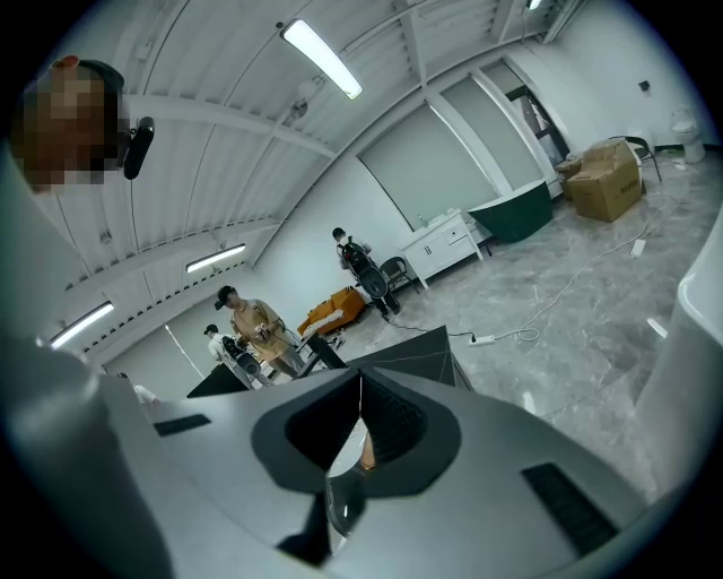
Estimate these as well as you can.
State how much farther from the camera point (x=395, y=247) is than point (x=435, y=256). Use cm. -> approximately 72 centimetres
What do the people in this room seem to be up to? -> They seem to be setting up or operating equipment, some of it worn on their backs, though the exact task isn't clear.
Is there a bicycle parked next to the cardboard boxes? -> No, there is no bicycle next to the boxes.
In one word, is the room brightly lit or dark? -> Bright
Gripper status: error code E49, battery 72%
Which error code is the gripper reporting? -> E49
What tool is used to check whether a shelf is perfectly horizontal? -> A spirit level
